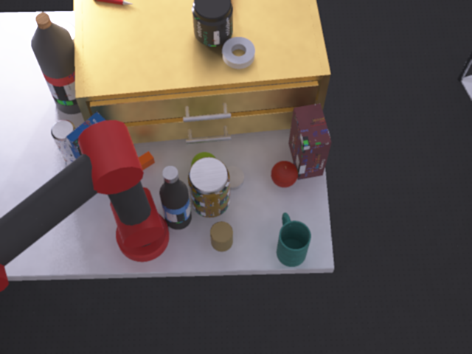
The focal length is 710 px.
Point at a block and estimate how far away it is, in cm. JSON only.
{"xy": [146, 160], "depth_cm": 163.3}
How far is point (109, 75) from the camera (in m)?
1.505
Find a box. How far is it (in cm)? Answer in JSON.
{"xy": [309, 141], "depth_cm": 150.0}
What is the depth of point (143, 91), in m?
1.489
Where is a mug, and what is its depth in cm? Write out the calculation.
Pixel: (293, 240)
Opposite edges: (278, 238), (309, 243)
Size in the image = sqrt((309 - 278)^2 + (243 - 238)^2) = 31 px
Real size ≈ 6.8 cm
Depth = focal length * real size / size in the image = 710 * 6.8 / 31 = 155.7 cm
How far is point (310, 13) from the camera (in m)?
1.576
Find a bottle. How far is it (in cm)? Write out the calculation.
Pixel: (56, 61)
Opposite edges: (41, 70), (75, 56)
Size in the image = sqrt((75 - 41)^2 + (70 - 56)^2) = 37 px
Real size ≈ 8.0 cm
Depth = focal length * real size / size in the image = 710 * 8.0 / 37 = 153.5 cm
